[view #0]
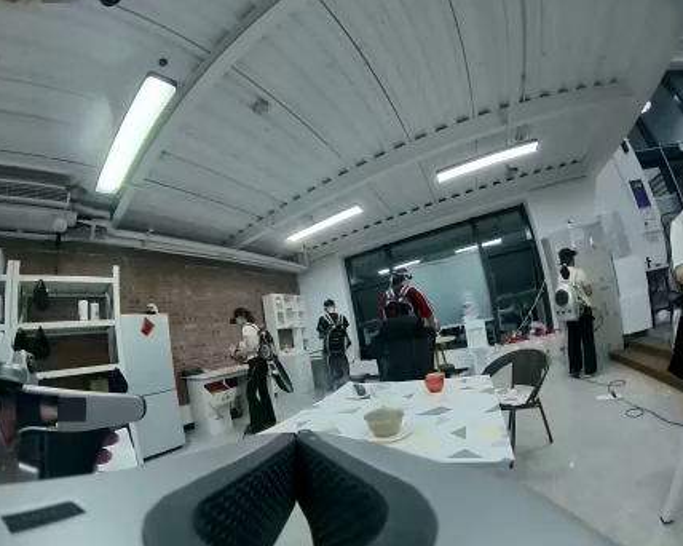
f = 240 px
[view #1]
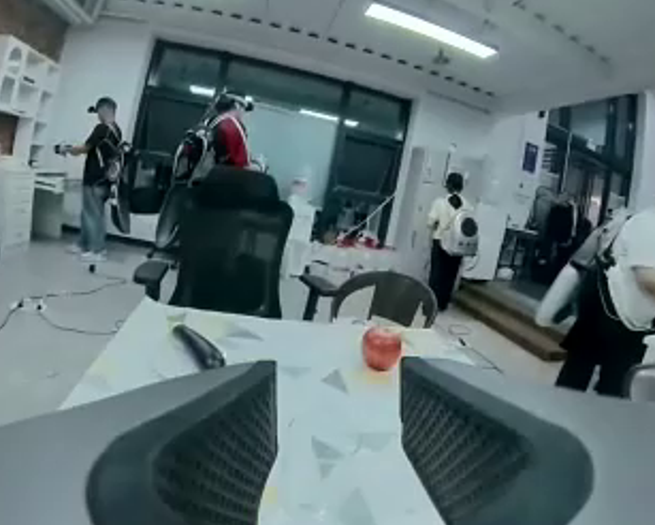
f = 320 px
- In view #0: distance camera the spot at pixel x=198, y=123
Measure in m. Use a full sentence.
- The depth at the spot at pixel x=198, y=123 is 1.74 metres.
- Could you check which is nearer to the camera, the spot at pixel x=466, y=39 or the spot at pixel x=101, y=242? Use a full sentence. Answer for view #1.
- Of the spot at pixel x=466, y=39 and the spot at pixel x=101, y=242, the lower depth value goes to the spot at pixel x=466, y=39.
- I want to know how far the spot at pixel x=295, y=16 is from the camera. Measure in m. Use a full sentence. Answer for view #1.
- In camera coordinates, the spot at pixel x=295, y=16 has a depth of 2.87 metres.
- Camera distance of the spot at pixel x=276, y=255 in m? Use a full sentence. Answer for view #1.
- The spot at pixel x=276, y=255 sits 1.42 metres from the camera.
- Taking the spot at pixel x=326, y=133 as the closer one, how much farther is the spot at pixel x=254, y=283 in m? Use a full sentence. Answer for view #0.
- Relative to the camera, the spot at pixel x=254, y=283 is deeper than the spot at pixel x=326, y=133 by 1.97 metres.
